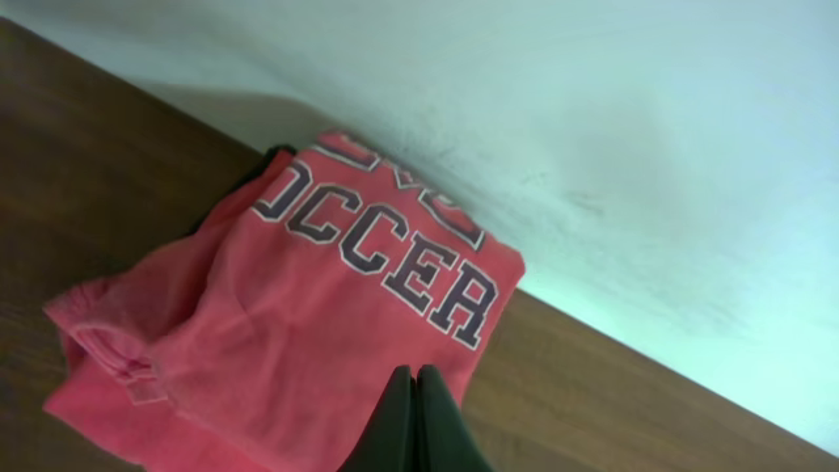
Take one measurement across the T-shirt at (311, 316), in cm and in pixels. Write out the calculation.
True size ≈ 27.0 cm
Edge pixels: (108, 450), (465, 215)
Size in the image = sqrt((465 - 108)^2 + (450 - 215)^2) = 427 px
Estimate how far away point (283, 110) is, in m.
0.370
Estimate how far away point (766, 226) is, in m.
0.303
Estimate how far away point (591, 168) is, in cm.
31.3
